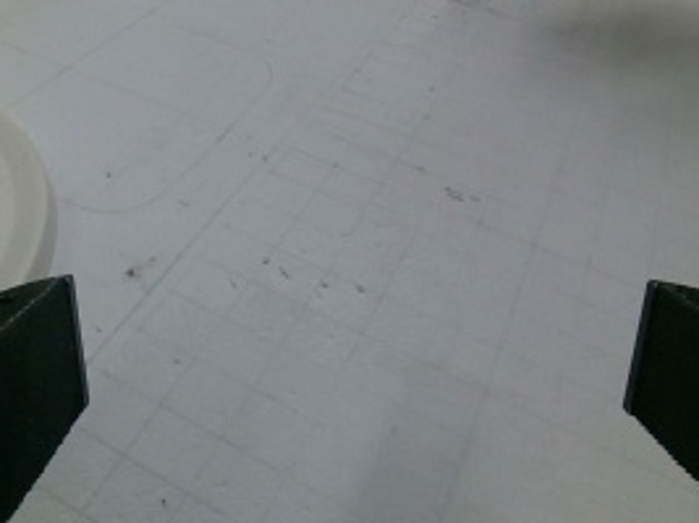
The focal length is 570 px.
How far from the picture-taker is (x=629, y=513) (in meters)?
0.186

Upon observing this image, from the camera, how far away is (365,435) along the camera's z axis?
18.8cm

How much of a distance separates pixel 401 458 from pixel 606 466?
69mm

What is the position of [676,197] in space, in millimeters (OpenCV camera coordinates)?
(160, -31, 294)

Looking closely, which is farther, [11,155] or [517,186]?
[517,186]

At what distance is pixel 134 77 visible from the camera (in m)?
0.298

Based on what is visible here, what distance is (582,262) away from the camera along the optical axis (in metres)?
0.255

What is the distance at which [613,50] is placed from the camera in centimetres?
38.4

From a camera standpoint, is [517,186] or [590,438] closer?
[590,438]

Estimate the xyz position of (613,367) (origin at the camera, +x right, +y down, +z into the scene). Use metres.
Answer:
(0.099, 0.040, 0.222)

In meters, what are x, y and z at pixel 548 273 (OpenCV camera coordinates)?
(0.083, 0.005, 0.248)

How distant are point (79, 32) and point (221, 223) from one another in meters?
0.174

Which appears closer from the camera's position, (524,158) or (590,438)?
(590,438)

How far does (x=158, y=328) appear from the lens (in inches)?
7.92

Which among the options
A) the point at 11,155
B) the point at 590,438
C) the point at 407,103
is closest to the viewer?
the point at 590,438

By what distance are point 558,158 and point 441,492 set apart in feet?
0.629

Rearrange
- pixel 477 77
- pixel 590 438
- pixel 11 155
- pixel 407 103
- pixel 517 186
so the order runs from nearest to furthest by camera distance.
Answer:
pixel 590 438 → pixel 11 155 → pixel 517 186 → pixel 407 103 → pixel 477 77

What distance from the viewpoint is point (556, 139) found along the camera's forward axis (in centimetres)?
31.2

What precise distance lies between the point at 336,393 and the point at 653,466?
109 mm

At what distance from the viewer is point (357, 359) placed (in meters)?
0.206

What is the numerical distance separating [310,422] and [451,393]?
52mm

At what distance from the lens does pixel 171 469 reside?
17.0 centimetres

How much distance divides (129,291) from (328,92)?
16.2 centimetres
